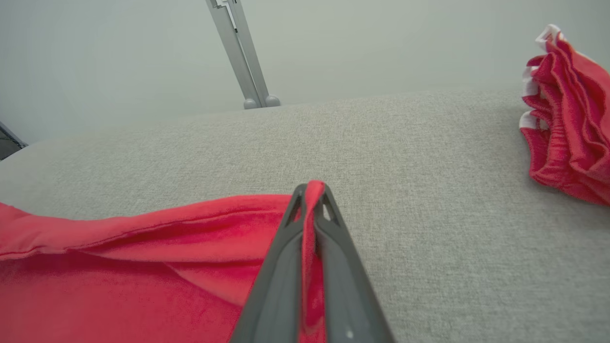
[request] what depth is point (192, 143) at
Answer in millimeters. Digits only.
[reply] 305
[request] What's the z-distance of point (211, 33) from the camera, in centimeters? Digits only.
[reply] 58.7
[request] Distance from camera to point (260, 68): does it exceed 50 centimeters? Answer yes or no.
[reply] Yes
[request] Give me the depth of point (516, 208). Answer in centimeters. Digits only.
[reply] 16.2
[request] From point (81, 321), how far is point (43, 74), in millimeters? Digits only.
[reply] 938
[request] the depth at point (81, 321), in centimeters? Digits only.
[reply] 15.6
